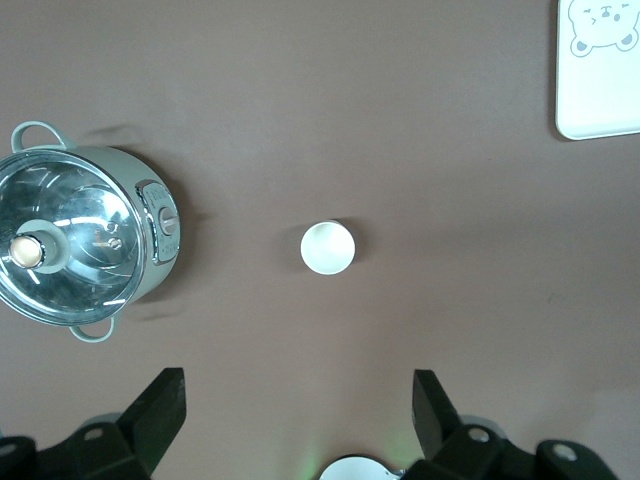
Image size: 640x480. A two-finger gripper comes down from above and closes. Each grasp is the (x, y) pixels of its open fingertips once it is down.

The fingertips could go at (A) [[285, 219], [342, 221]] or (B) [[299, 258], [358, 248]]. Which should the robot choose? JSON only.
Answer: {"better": "B", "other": "finger_hits_object"}

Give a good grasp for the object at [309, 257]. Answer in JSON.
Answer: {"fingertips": [[300, 238], [355, 244]]}

